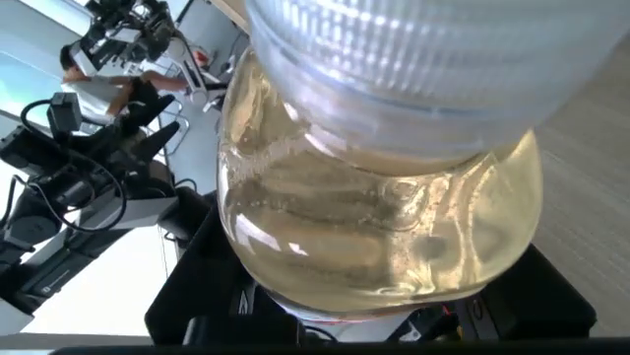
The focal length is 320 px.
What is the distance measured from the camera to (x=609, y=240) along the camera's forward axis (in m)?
0.31

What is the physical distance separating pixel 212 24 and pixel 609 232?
353.6 centimetres

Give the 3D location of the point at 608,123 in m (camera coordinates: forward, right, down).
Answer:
(0.343, 0.315, -0.054)

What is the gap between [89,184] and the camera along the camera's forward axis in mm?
515

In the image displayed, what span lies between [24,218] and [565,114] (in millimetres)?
764

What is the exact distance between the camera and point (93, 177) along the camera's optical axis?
1.697 ft

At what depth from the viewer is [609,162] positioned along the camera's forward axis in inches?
12.97

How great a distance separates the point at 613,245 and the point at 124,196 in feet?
2.13

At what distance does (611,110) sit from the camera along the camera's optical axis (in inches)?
13.65

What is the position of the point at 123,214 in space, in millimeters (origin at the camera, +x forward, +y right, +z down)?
(547, -327, 68)

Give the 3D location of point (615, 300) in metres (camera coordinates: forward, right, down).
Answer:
(0.287, 0.270, 0.113)

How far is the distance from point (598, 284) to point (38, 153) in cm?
71.2

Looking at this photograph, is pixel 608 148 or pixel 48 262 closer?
pixel 608 148

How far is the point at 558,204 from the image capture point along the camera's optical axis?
13.55 inches

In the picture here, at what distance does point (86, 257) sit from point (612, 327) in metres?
0.74

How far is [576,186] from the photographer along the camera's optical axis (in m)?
0.34

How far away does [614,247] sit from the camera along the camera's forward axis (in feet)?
0.99

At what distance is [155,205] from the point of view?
1.929 ft

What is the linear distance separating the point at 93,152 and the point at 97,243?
0.17m
